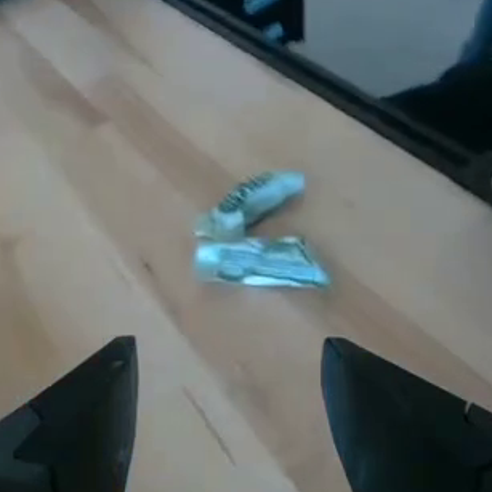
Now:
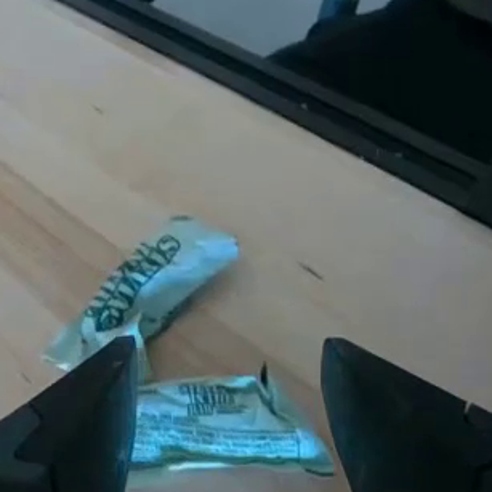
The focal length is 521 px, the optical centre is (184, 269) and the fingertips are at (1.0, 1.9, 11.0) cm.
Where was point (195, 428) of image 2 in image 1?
[262, 259]
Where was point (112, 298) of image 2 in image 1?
[231, 199]
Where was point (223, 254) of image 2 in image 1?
[295, 185]
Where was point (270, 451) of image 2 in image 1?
[299, 273]
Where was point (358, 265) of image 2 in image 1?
[376, 203]
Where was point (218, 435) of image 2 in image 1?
[274, 262]
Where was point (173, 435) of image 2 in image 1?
[251, 261]
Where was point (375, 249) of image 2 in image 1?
[389, 196]
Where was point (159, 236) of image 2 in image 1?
[262, 171]
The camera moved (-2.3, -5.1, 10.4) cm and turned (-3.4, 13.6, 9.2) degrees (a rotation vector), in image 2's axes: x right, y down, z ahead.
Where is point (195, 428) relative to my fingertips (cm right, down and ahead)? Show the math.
Match in image 1: (262, 259)
Lens distortion: small
With the camera's turn undone = (262, 259) rotated by (3.4, -13.6, -9.2) degrees = (133, 226)
Parallax in y = 226 - 428 = -202 px
Pixels from centre = 226 - 269 = -43 px
Depth = (focal length * move down - pixels from centre * move ahead) / parallax = (521 * (-5.1) - (-43) * 10.4) / (-202) = (-2657.1 - (-447.2)) / (-202) = -2209.9 / (-202) = 10.9 cm
Right of the camera = (x - centre x) * depth / focal length = (195 - 184) * 10.9 / 521 = 0.2 cm
Down from the camera = (y - centre y) * depth / focal length = (428 - 269) * 10.9 / 521 = 3.3 cm
From the fingertips = (right, down, depth) - fingertips = (0.2, 3.3, 10.9) - (1.0, 1.9, 11.0) = (-0.8, 1.4, -0.1) cm
Between the fingers? maybe
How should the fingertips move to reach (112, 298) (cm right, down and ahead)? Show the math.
Match in image 1: (231, 199)
Lens distortion: small
With the camera's turn undone = (231, 199) rotated by (3.4, -13.6, -9.2) degrees = (92, 170)
Parallax in y = 170 - 298 = -128 px
Pixels from centre = 170 - 269 = -99 px
Depth = (focal length * move down - pixels from centre * move ahead) / parallax = (521 * (-5.1) - (-99) * 10.4) / (-128) = (-2657.1 - (-1029.6)) / (-128) = -1627.5 / (-128) = 12.7 cm
Right of the camera = (x - centre x) * depth / focal length = (112 - 184) * 12.7 / 521 = -1.8 cm
Down from the camera = (y - centre y) * depth / focal length = (298 - 269) * 12.7 / 521 = 0.7 cm
From the fingertips = (right, down, depth) - fingertips = (-1.8, 0.7, 12.7) - (1.0, 1.9, 11.0) = (-2.8, -1.2, 1.7) cm
Between the fingers? no
